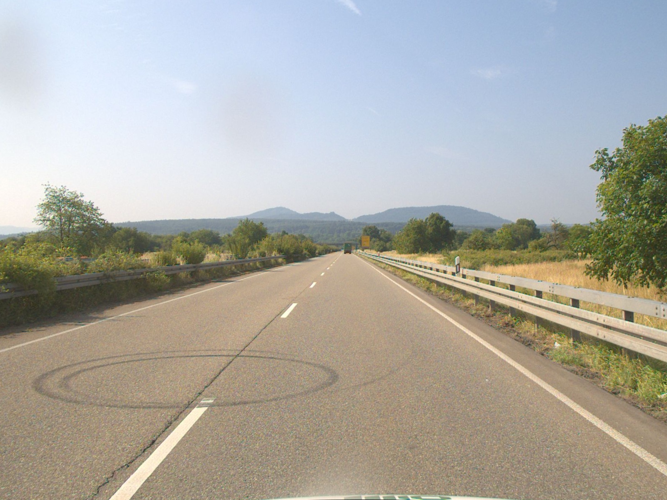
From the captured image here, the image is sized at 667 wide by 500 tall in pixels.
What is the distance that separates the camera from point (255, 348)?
10381mm

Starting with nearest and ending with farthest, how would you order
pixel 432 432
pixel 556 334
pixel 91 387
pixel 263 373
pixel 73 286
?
pixel 432 432
pixel 91 387
pixel 263 373
pixel 556 334
pixel 73 286

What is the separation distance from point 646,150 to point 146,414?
20.6 m

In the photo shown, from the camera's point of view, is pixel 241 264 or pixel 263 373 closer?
pixel 263 373

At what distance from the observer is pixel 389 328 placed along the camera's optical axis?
12888 mm

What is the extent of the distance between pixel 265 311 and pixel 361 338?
5242 millimetres

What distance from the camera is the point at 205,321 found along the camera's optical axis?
14.3 m

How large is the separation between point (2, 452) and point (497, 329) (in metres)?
9.68

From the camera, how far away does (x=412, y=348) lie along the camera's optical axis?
34.1 feet

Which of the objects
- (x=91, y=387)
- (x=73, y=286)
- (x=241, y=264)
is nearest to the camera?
(x=91, y=387)

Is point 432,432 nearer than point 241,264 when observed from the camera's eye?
Yes

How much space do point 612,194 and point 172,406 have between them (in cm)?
2132

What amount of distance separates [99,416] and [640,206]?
20886 millimetres

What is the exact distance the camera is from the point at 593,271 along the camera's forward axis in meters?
27.5

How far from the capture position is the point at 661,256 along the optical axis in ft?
73.6

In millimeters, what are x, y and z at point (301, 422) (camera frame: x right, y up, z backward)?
(-281, -1463, -6003)

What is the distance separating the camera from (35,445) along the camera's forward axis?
5.39 metres

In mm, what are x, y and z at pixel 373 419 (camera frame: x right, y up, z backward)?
(363, -1467, -6100)

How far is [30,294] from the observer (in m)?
14.7

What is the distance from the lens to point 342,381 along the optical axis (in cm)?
785

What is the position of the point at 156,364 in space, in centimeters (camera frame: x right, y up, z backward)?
(-234, -144, -899)

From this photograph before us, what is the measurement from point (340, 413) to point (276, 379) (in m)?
1.68
